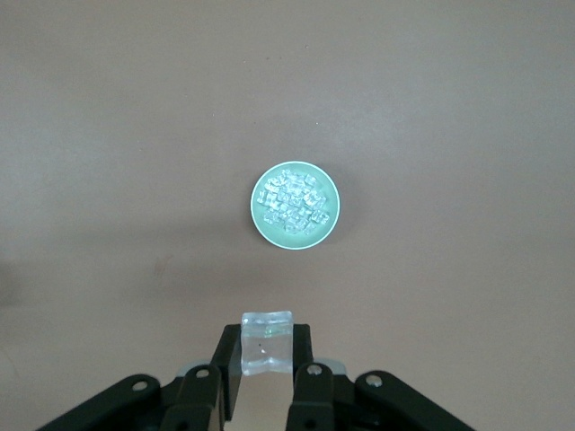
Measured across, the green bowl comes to one hundred thirty-five millimetres.
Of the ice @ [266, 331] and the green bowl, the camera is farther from the green bowl.
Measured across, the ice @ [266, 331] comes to twenty-one millimetres.
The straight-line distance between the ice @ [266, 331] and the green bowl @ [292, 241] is four hundred nine millimetres.
